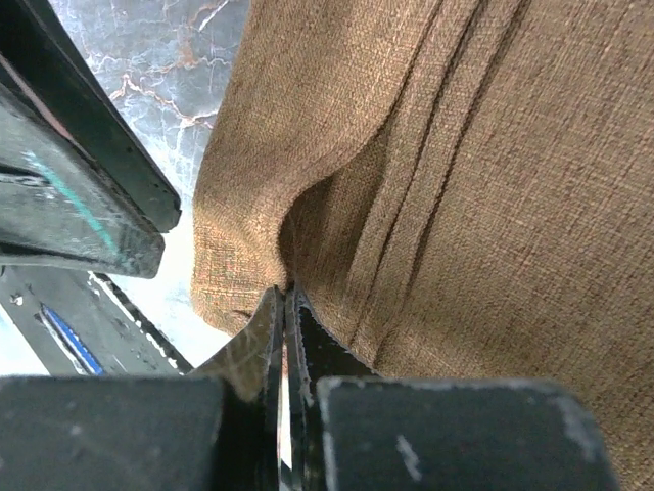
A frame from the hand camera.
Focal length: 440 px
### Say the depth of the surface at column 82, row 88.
11.8 centimeters

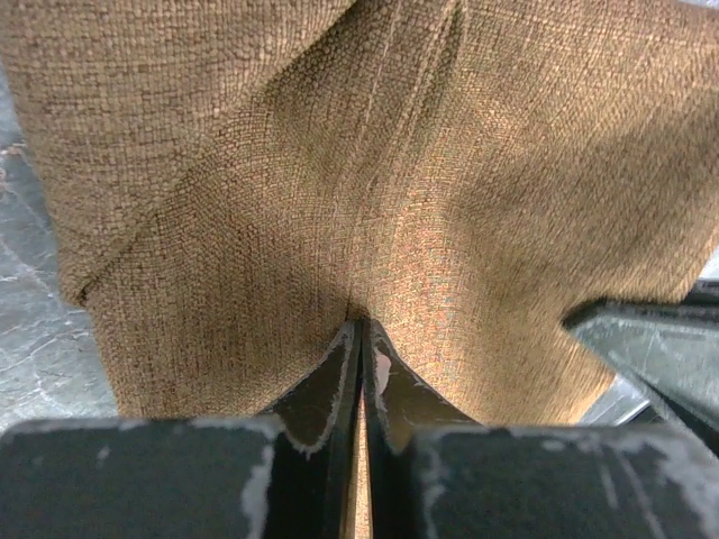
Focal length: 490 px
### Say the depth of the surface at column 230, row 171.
10.0 centimeters

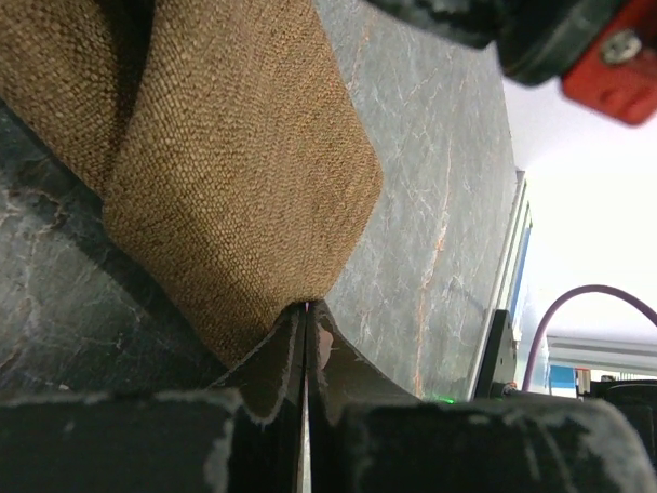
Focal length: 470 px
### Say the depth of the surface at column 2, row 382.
7.8 centimeters

